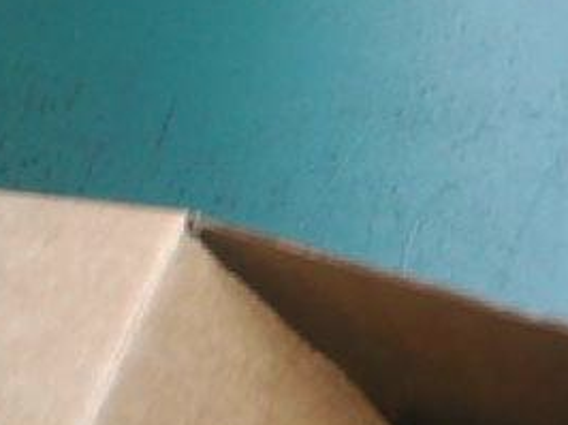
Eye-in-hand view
Question: At what distance from the camera does the surface at (x=370, y=75) appear?
Answer: 46.4 centimetres

Question: Is the surface at (x=238, y=306) or is the surface at (x=276, y=161) the farther one from the camera?
Answer: the surface at (x=276, y=161)

Question: Compute the depth of the surface at (x=280, y=206) in camera coordinates.
Answer: 44.4 centimetres

